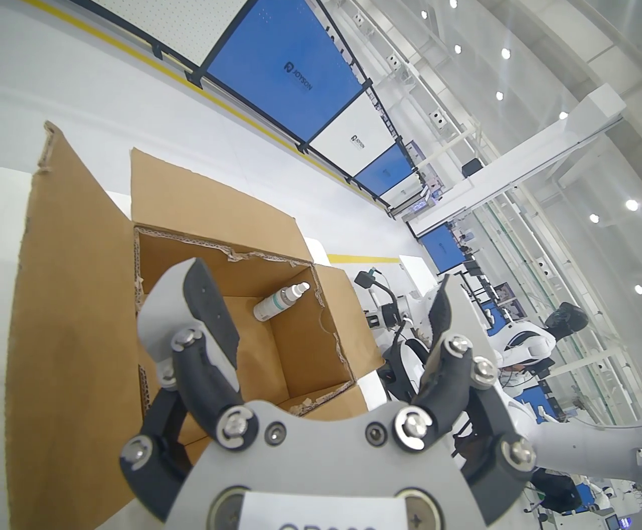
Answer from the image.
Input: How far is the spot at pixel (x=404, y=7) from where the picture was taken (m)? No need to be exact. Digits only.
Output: 4.79
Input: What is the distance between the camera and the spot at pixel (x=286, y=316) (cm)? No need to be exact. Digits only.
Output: 50
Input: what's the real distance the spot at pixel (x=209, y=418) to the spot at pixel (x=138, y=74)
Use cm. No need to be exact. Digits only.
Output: 225
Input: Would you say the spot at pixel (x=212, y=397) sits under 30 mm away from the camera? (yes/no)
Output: No
